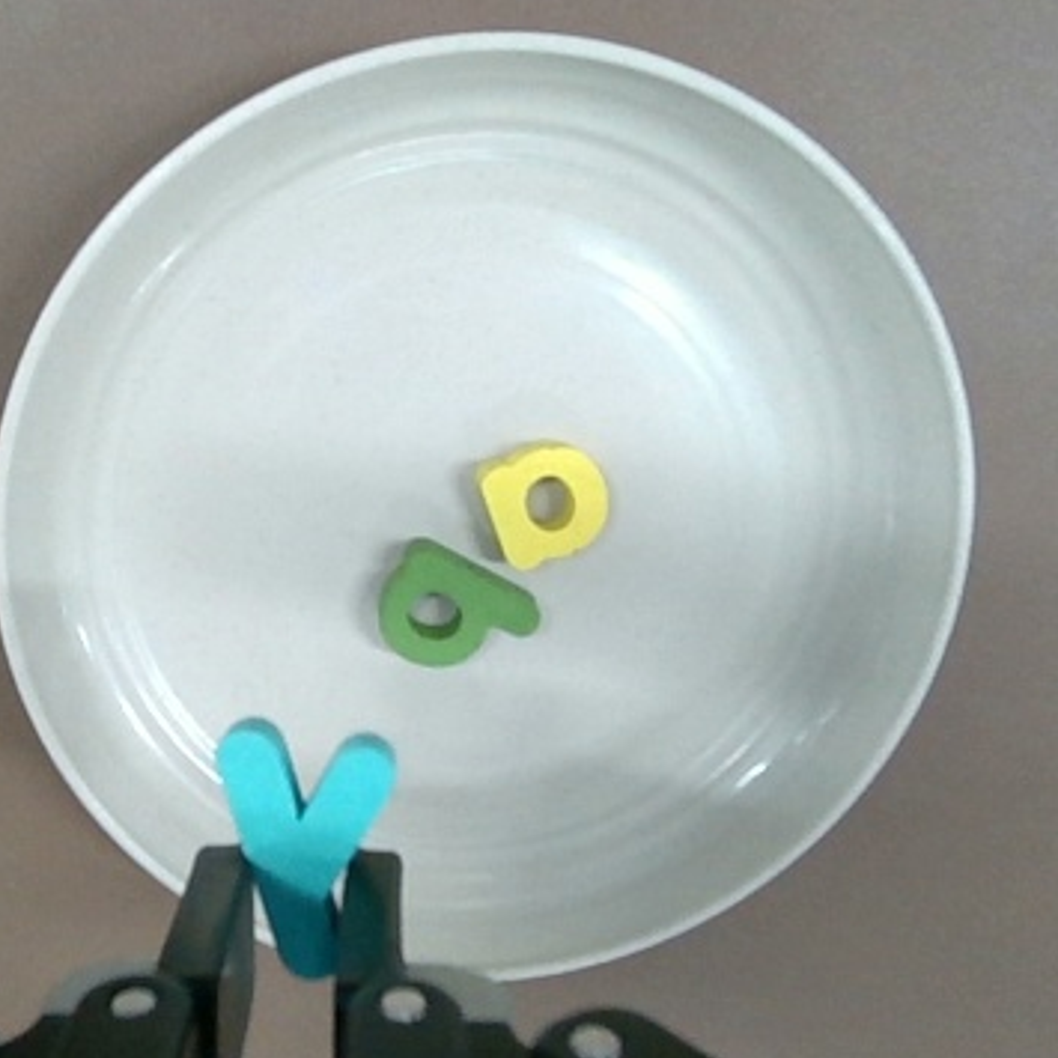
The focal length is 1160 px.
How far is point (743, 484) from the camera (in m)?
0.251
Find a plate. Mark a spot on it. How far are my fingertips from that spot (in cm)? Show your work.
Where the fingertips would meet: pixel (304, 922), depth ≈ 16.4 cm
Plate: pixel (448, 251), depth ≈ 23.4 cm
Ahead = object depth - fingertip depth = 23.4 - 16.4 = 7.0 cm
Right of the fingertips ≈ 2.5 cm
Down from the fingertips ≈ -11.0 cm
Distance = sqrt(ahead^2 + right^2 + down^2) = sqrt(7.0^2 + 2.5^2 + (-11.0)^2) = 13.3 cm
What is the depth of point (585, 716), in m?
0.265
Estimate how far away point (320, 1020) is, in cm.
28.6
